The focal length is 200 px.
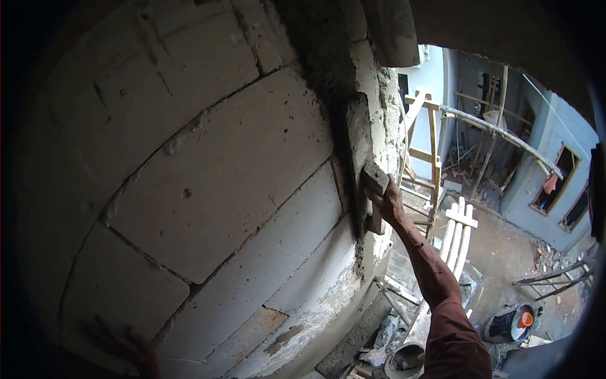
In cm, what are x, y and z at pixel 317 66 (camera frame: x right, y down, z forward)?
(1.4, -19.4, 25.3)

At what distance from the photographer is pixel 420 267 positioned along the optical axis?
0.362 m

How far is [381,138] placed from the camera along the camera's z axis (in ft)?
1.751

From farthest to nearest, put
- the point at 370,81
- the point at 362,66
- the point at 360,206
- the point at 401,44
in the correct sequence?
the point at 360,206 > the point at 370,81 > the point at 362,66 > the point at 401,44

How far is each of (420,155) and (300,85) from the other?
182.8 cm

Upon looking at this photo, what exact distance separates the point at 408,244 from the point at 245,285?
1.220 ft

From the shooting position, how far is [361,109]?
34.6cm

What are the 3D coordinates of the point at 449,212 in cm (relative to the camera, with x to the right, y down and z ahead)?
(127.4, 18.0, 141.1)

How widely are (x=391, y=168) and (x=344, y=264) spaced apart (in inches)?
16.40

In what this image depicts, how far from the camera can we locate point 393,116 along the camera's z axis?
54.1 centimetres

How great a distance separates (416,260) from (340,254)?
303 mm

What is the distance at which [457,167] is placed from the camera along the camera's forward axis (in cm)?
395.0

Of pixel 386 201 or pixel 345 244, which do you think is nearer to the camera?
pixel 386 201

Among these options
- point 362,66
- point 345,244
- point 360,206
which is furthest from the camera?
point 345,244

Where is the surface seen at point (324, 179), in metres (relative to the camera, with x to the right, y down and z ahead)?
(0.034, -0.027, 0.404)

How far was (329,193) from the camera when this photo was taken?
44.0 centimetres

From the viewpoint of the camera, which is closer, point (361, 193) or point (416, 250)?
point (416, 250)

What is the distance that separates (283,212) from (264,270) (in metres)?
0.137

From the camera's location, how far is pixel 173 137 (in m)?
0.174

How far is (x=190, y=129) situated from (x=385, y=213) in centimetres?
42.3

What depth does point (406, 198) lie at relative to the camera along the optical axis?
350.1 cm

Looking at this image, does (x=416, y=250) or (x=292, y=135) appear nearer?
(x=292, y=135)

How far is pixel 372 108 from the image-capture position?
45.3cm
